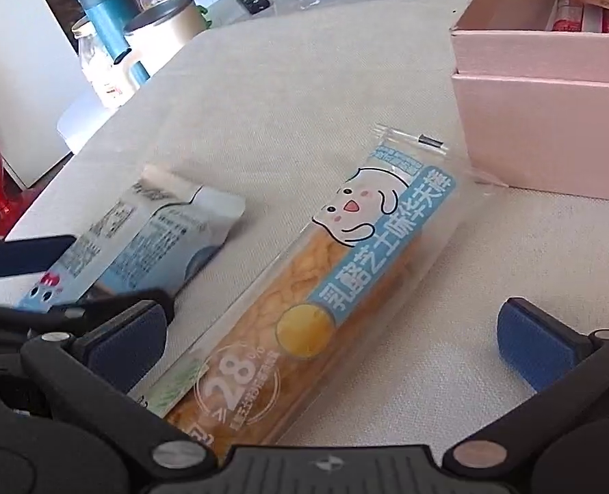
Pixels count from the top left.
[request] Which is farther out, the spot at (484, 216) or the spot at (119, 442)?
[reply] the spot at (484, 216)
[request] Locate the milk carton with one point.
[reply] I can't see the milk carton here.
